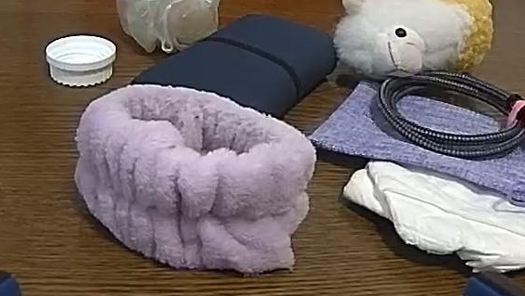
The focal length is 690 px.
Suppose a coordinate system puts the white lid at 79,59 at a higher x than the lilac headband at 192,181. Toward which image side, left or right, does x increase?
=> left
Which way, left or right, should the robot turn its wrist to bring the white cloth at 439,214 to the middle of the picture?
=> right
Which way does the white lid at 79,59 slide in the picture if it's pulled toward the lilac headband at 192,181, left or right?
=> right
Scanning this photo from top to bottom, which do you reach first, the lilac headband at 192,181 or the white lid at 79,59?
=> the white lid
